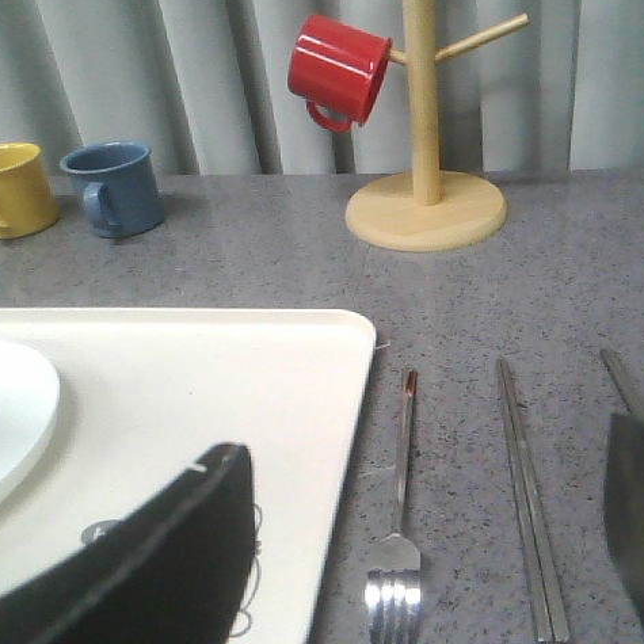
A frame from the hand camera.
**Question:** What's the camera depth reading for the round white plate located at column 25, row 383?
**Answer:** 41.6 cm.

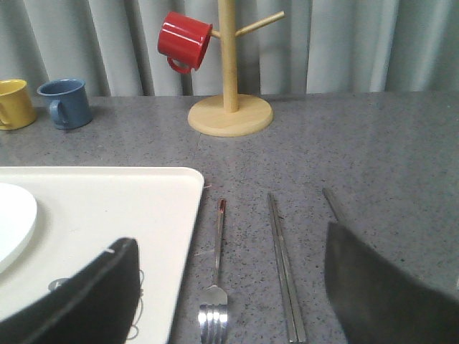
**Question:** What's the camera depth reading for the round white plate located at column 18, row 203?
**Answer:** 41.9 cm.

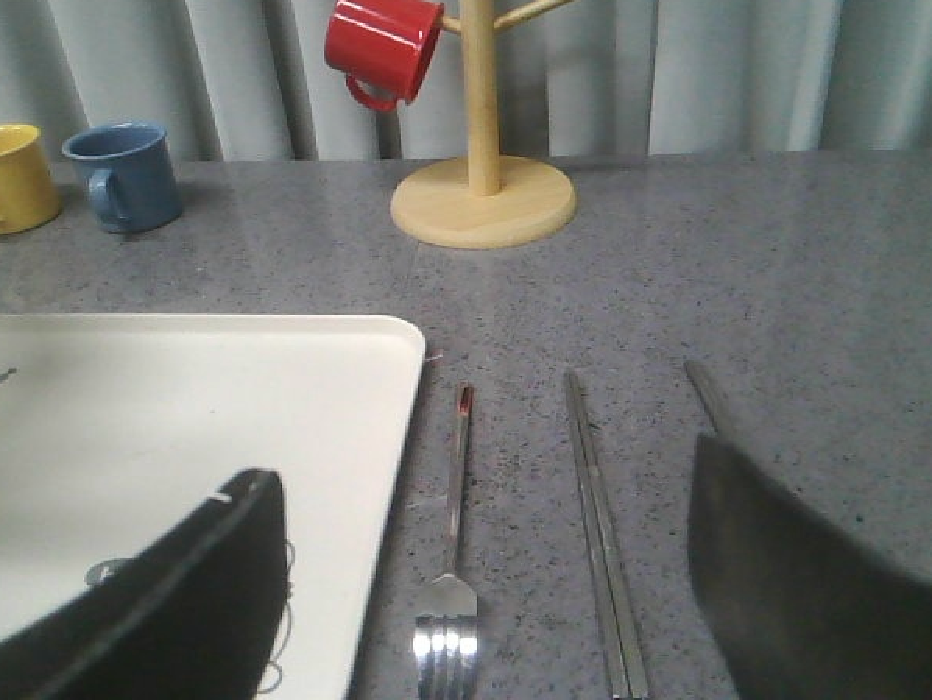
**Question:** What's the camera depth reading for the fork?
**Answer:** 29.9 cm.

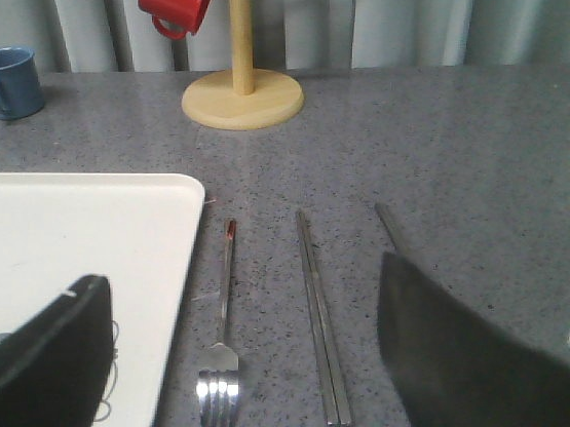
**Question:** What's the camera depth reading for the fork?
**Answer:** 29.9 cm.

